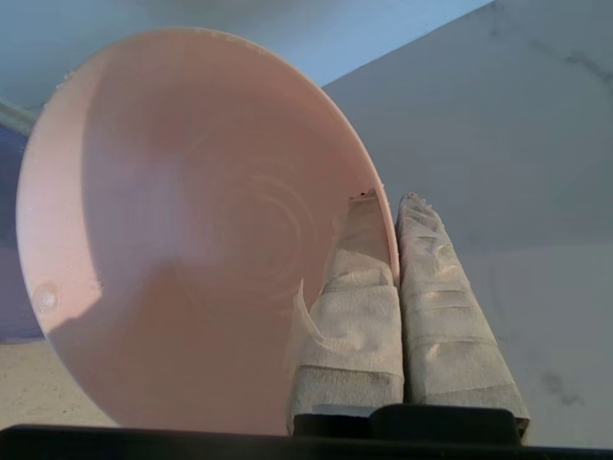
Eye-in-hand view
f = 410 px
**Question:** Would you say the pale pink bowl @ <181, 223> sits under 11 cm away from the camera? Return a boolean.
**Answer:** false

